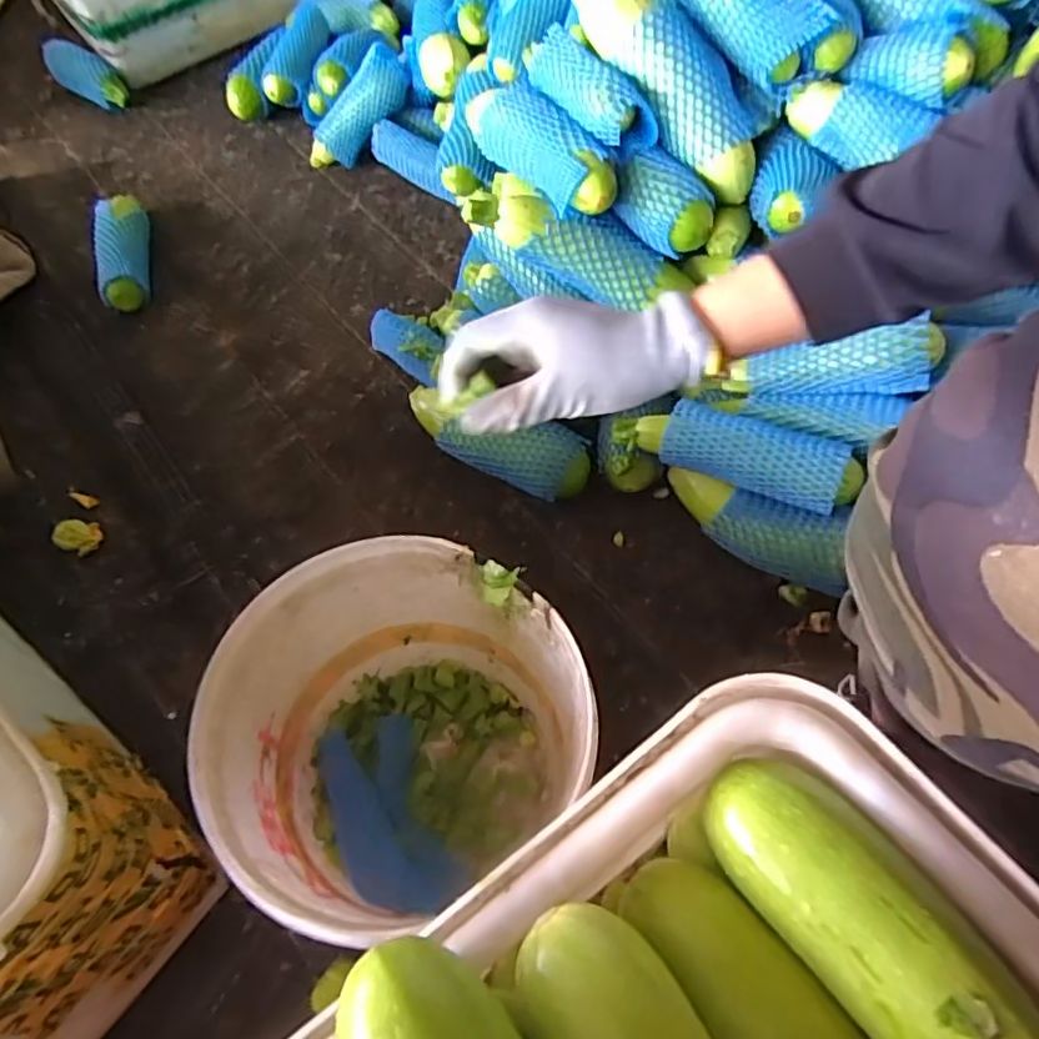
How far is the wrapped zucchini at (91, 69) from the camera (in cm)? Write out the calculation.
Edges: (41, 50), (129, 95)
Physical span ≈ 17.0 cm
Span in the image = sqrt((129 - 41)^2 + (95 - 50)^2) = 99 px
Focal length ≈ 720 px
Depth = focal length * physical span / span in the image = 720 * 17.0 / 99 = 123.6 cm
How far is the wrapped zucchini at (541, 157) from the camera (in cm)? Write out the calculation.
Edges: (474, 97), (614, 201)
Physical span ≈ 18.1 cm
Span in the image = sqrt((614 - 474)^2 + (201 - 97)^2) = 174 px
Depth = focal length * physical span / span in the image = 720 * 18.1 / 174 = 74.9 cm
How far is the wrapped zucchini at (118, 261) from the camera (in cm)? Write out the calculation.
Edges: (120, 195), (123, 313)
Physical span ≈ 16.6 cm
Span in the image = sqrt((123 - 120)^2 + (313 - 195)^2) = 118 px
Depth = focal length * physical span / span in the image = 720 * 16.6 / 118 = 101.3 cm
